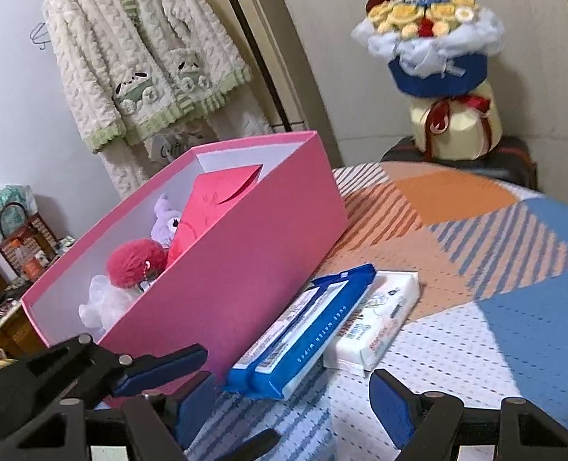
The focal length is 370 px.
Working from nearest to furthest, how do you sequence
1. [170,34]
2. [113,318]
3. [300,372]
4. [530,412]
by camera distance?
[530,412] → [300,372] → [113,318] → [170,34]

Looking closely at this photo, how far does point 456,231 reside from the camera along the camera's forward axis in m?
0.342

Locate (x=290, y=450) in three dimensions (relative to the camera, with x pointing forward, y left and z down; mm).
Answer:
(216, -4, 144)

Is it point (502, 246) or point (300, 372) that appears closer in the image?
point (300, 372)

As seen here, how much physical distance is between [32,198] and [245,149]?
129.8 centimetres

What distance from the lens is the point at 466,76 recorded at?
0.584 metres

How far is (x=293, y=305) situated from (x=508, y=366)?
0.177 metres

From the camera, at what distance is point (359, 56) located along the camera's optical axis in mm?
901

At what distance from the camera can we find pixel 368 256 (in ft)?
1.153

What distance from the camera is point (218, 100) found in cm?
115.9

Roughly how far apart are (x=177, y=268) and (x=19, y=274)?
1363 millimetres

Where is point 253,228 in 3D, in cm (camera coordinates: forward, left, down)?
(28.9, 2.3, -0.2)

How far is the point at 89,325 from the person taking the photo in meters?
0.340

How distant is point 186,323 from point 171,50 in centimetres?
105.0

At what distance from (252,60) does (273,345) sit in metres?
1.141

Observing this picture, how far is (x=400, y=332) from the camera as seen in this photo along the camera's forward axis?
260 millimetres

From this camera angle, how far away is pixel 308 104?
1.253m

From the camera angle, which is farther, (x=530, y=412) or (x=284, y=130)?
(x=284, y=130)

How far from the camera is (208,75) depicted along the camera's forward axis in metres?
1.123

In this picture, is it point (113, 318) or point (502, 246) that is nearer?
point (502, 246)

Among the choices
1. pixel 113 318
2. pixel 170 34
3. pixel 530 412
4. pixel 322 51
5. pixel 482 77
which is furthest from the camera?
pixel 170 34

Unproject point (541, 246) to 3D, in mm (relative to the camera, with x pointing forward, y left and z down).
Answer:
(284, -236, 5)

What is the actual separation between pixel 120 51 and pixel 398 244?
38.61 inches
